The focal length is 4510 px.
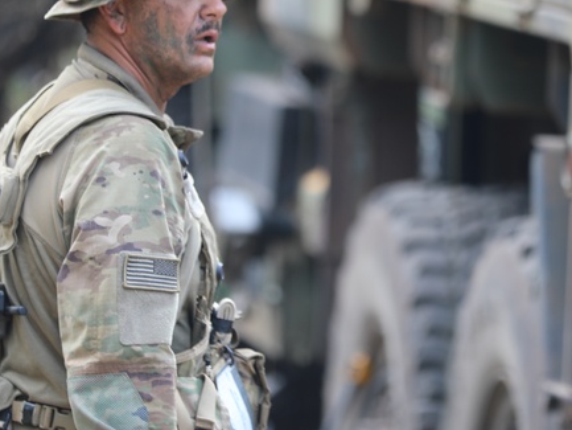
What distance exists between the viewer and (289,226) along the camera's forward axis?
1758 centimetres

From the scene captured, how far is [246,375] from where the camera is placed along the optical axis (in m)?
7.79

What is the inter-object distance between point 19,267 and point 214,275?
0.40m

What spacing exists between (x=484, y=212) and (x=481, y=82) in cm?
115

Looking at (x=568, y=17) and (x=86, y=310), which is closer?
(x=86, y=310)

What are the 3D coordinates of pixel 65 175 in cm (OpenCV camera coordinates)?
(-35, -6, 709)

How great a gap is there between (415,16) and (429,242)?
0.84 m

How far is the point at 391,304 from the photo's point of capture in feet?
44.8

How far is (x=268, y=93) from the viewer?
18.2 m

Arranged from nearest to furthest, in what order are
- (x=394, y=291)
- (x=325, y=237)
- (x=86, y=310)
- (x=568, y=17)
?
(x=86, y=310), (x=568, y=17), (x=394, y=291), (x=325, y=237)

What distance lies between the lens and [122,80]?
24.1ft

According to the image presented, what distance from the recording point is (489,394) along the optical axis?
1216cm

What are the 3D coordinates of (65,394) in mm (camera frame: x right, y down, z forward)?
(-353, 287, 7219)

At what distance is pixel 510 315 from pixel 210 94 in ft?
29.1

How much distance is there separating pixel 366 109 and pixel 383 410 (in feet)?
7.16

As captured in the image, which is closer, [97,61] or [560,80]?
[97,61]

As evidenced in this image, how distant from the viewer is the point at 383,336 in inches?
552

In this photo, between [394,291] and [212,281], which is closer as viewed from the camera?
[212,281]

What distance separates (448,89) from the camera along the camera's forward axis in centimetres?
1276

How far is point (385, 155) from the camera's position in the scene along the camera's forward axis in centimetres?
1640

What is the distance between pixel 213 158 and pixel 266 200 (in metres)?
2.60

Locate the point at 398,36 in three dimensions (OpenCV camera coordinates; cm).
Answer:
(37, -58, 1470)

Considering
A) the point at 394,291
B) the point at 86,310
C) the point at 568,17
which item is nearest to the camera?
the point at 86,310
